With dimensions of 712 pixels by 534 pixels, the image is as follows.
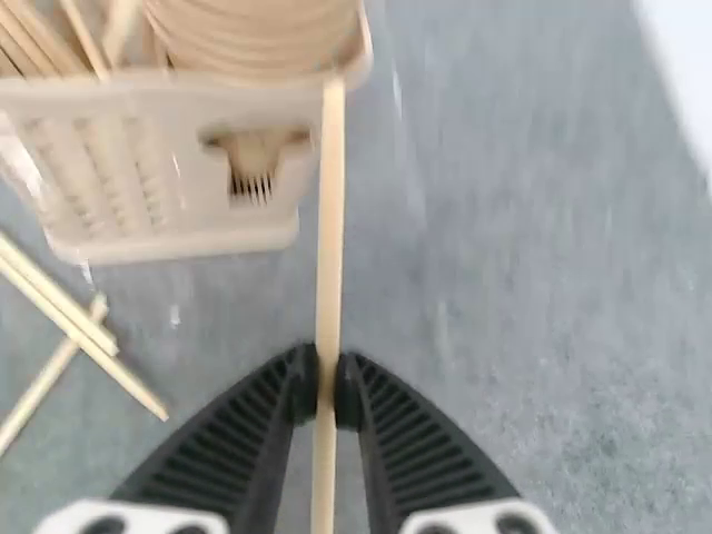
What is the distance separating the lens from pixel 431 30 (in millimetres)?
424

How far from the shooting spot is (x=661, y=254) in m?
0.412

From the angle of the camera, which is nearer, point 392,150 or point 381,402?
point 381,402

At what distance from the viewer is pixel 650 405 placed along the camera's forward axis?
36.1cm

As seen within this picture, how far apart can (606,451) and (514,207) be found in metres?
0.183

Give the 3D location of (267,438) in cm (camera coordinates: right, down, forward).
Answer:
(-1.9, 3.2, 9.5)

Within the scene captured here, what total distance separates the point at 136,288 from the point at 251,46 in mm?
186

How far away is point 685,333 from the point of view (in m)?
0.392

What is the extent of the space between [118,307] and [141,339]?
2.3cm

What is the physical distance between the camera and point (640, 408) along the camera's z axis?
357 mm

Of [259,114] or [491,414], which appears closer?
[259,114]

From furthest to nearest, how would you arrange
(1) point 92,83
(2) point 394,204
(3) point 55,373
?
(2) point 394,204 > (3) point 55,373 > (1) point 92,83

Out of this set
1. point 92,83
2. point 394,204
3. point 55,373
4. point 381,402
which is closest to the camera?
point 381,402

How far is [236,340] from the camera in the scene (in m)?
0.298

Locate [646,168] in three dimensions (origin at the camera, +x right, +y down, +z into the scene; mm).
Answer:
(244, -86, 438)

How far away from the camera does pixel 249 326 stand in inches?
11.92

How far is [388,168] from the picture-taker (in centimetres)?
36.7

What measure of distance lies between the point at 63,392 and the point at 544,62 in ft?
1.452

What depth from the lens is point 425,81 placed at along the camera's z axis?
0.405 metres

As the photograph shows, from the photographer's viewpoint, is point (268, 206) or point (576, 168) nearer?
point (268, 206)

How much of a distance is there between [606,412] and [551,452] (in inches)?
2.14

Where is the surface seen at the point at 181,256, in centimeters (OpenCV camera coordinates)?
(-11.2, -0.7, 30.5)

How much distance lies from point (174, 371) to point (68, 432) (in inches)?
2.30
